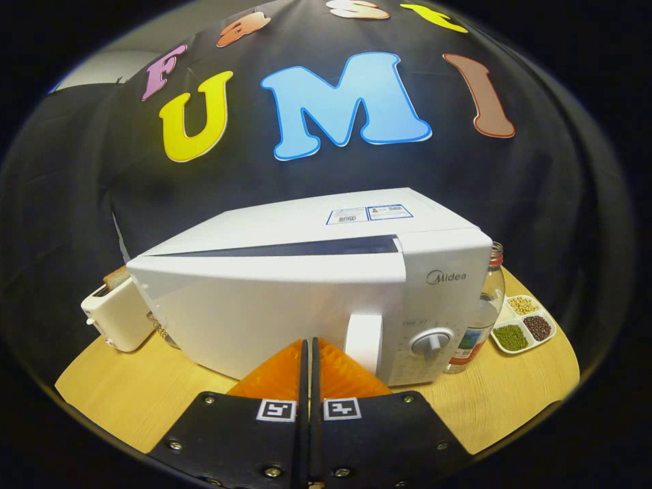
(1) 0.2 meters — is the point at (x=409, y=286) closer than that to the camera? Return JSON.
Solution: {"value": true}
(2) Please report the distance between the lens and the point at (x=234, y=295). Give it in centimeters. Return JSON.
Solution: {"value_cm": 14.7}
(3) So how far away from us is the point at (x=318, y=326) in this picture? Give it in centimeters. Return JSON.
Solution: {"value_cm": 14.4}
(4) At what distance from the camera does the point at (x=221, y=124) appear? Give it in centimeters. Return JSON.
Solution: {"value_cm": 46.1}
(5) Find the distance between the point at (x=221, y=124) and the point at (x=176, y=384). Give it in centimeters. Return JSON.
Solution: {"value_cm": 68.6}
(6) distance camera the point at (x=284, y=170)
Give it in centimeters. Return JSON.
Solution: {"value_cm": 48.4}
